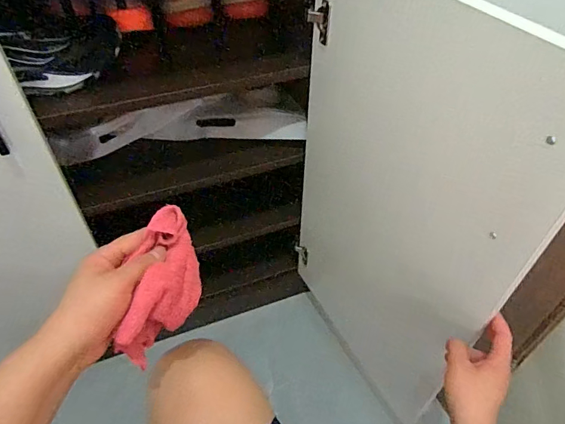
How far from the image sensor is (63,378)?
1.091 ft

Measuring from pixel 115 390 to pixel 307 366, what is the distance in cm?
42.7

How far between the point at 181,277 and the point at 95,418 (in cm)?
67.7

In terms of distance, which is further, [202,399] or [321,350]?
[321,350]

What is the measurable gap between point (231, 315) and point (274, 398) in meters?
0.232

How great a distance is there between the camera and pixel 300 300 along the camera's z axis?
112.7cm

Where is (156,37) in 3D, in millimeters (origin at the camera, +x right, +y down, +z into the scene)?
(-224, -311, 747)

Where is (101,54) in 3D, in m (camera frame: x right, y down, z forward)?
(-0.288, -0.251, 0.669)

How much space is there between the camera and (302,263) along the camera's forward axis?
1020mm

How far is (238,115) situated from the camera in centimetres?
82.4

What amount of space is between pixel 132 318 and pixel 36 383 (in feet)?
0.265

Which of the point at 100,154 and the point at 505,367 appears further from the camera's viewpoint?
the point at 100,154

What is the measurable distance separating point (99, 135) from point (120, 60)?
0.486ft

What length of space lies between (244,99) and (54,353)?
1.992 ft

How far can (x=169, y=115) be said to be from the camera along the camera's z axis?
0.816m

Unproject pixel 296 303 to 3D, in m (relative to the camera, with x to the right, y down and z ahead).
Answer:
(0.037, 0.243, 1.120)

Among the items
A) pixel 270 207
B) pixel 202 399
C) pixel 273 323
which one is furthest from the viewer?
pixel 273 323

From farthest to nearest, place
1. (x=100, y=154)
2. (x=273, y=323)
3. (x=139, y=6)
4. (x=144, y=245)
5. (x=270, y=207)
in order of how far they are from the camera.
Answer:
(x=273, y=323) → (x=270, y=207) → (x=100, y=154) → (x=139, y=6) → (x=144, y=245)

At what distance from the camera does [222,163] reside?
0.863 m

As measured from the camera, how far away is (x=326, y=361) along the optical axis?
0.991 m

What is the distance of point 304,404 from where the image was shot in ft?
3.094

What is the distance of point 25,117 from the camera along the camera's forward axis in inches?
21.89

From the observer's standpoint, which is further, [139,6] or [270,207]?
[270,207]
